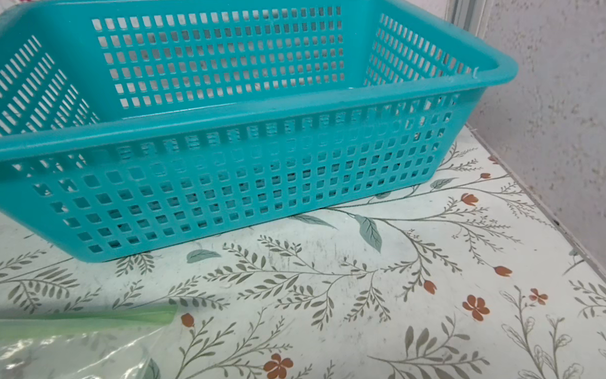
Of the two, the zip strip at pixel [86, 322] and the spot at [349, 210], which is closest to the camera?
Of the spot at [349, 210] and the zip strip at pixel [86, 322], the one nearer the lens is the zip strip at pixel [86, 322].
The spot at [27, 300] — depth?
The camera sees the spot at [27, 300] at a depth of 23.7 cm.
what is distance between the zip strip at pixel [86, 322] and the spot at [593, 197]
Going straight from the zip strip at pixel [86, 322] to the spot at [593, 197] covers 40.3 cm.
I need to know: is the spot at [147, 55] over 50 cm from the camera? Answer yes or no.
no
Please tell me the depth of the spot at [189, 203] as seen from the camera.
Measured from the camera, the spot at [189, 203] is 22.8 cm away.
